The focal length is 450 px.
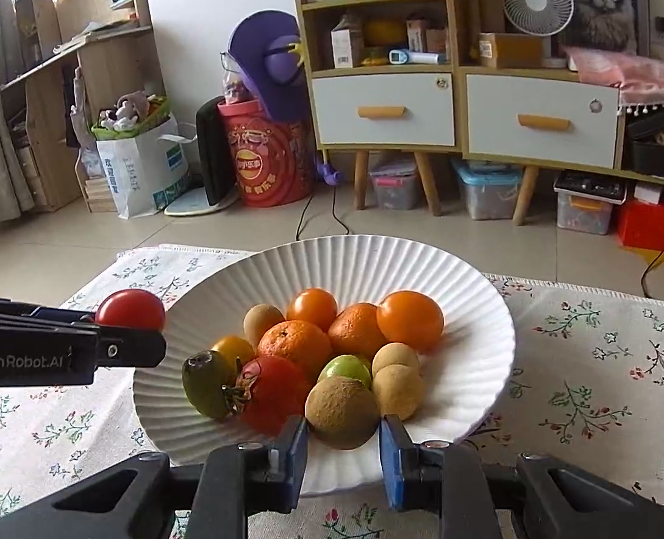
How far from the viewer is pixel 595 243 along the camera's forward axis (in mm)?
999

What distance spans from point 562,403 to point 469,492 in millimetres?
190

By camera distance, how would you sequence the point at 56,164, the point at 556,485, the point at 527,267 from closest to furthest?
the point at 556,485 < the point at 527,267 < the point at 56,164

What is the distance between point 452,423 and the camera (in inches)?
7.05

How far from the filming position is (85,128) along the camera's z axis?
4.821 feet

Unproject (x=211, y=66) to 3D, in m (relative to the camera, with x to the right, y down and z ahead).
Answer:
(-0.435, -0.748, 1.496)

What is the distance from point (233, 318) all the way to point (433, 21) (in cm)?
111.0

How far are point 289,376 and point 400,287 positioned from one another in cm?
11.5

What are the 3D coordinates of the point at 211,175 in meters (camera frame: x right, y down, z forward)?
(-0.373, -0.296, 1.361)

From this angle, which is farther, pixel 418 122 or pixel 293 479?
pixel 418 122

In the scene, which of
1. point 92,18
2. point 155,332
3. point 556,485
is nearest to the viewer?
point 556,485

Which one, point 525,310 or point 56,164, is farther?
point 56,164

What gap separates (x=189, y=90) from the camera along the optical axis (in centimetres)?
158.2

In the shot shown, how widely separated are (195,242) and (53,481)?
1114mm

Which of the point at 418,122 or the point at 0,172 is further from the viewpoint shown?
the point at 0,172

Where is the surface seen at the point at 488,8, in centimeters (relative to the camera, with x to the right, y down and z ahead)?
(37.8, -66.0, 94.7)

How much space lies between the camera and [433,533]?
171 mm

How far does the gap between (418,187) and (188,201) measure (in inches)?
31.64

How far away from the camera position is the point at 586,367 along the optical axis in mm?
243

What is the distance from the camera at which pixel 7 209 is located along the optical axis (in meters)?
1.793

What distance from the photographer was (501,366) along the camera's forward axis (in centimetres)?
19.9

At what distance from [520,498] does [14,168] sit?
236.1 cm

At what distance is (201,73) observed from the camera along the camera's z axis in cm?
152.9
